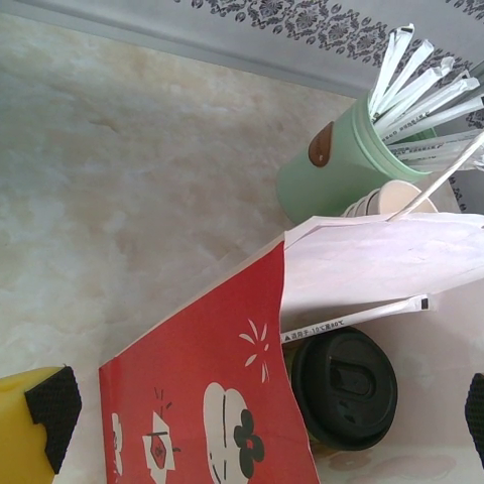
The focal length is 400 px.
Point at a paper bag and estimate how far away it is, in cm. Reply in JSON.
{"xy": [199, 403], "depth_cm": 16.5}
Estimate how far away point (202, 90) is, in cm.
47.9
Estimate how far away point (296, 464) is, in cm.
10.9
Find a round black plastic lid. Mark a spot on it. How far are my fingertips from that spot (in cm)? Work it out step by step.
Where the fingertips would meet: at (272, 390), depth ≈ 9.4 cm
Round black plastic lid: at (344, 383), depth ≈ 27.6 cm
Forward = object depth - fingertip depth = 27.6 - 9.4 = 18.2 cm
Right of the fingertips ≈ 5.1 cm
Down from the fingertips ≈ 6.2 cm
Straight-line distance = √(forward² + right² + down²) = √(18.2² + 5.1² + 6.2²) = 19.9 cm
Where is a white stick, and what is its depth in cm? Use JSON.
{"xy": [483, 136], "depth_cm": 12.4}
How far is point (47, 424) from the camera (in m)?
0.084
